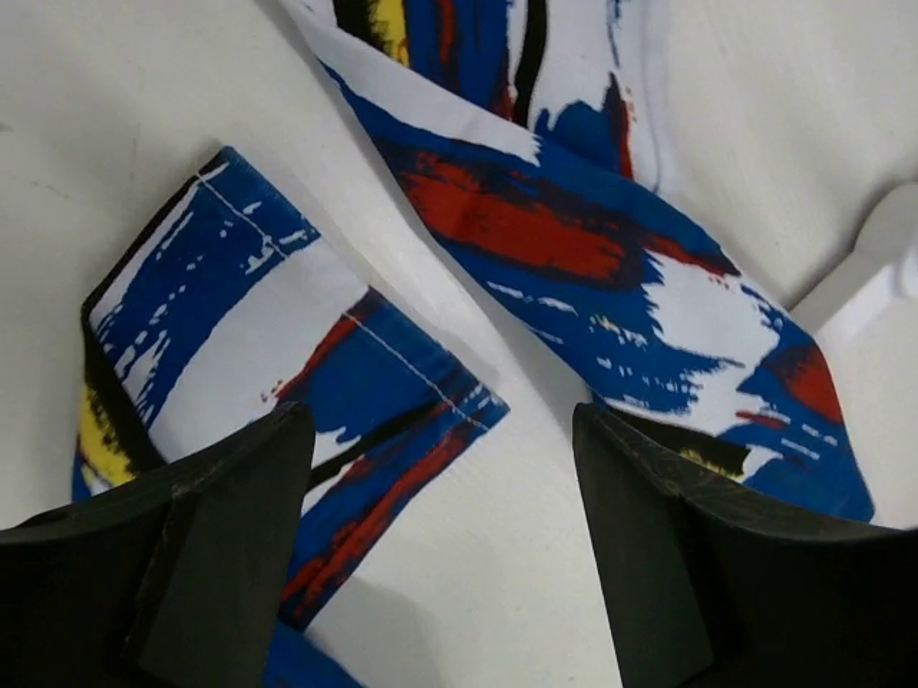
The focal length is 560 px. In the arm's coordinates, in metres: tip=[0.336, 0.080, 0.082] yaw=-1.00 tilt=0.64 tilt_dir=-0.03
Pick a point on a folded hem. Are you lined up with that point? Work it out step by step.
Folded hem: at (353, 304)
Where the gripper would land if it went straight down: (373, 331)
Error right in the image ≈ -0.007 m
Error up in the image ≈ 0.012 m
Image right, in the arm's axes = (cos(yaw), sin(yaw)) = (cos(-1.00), sin(-1.00)) = (0.540, -0.841)
Image up, in the arm's axes = (-sin(yaw), cos(yaw)) = (0.841, 0.540)
Move = error right × image right + error up × image up = -0.007 × (0.540, -0.841) + 0.012 × (0.841, 0.540) = (0.006, 0.012) m
Target = tip + move = (0.336, 0.080) + (0.006, 0.012) = (0.342, 0.092) m
Distance to move = √(0.006² + 0.012²) = 0.013 m
Lined up (within 0.02 m)? 0.013 < 0.02, so yes
